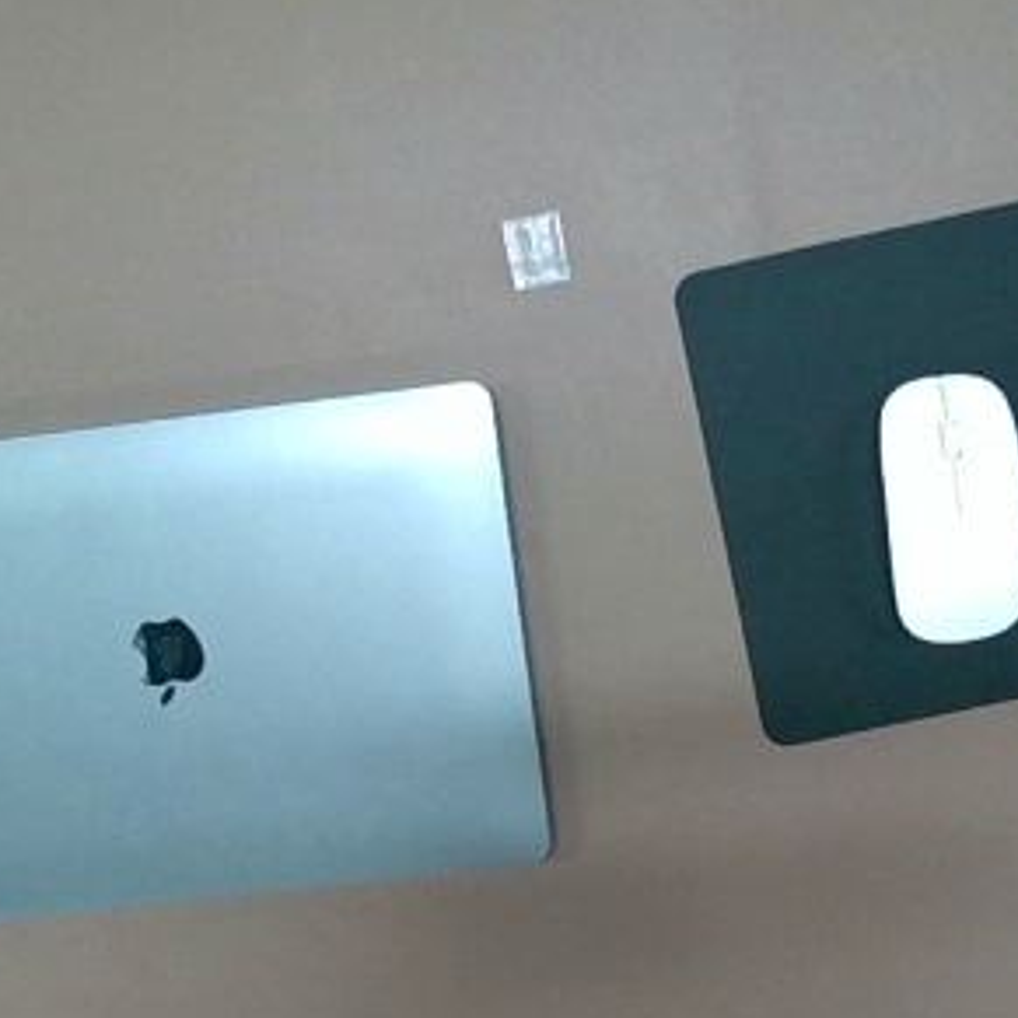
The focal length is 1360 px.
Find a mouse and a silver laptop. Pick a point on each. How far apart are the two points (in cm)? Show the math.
Mouse: pixel (953, 474), depth ≈ 56.6 cm
Silver laptop: pixel (162, 659), depth ≈ 58.6 cm
Difference in the image plane ≈ 34.6 cm
Depth difference = 58.6 - 56.6 = 2.0 cm
Straight-line distance = sqrt(difference in the image plane^2 + depth difference^2) = sqrt(34.6^2 + 2.0^2) = 34.7 cm
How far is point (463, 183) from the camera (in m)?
0.57
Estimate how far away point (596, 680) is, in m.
0.59
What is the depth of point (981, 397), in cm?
56.8
